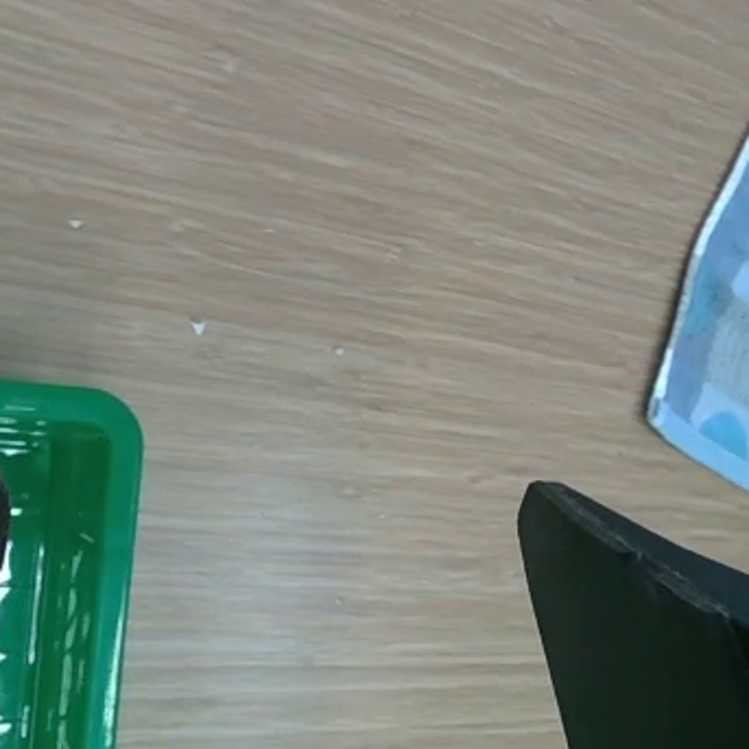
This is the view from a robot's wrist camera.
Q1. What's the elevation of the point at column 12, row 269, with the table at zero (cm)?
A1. Approx. 0.0 cm

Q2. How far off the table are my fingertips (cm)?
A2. Approx. 19.7 cm

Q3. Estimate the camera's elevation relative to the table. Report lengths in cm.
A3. Approx. 33.3 cm

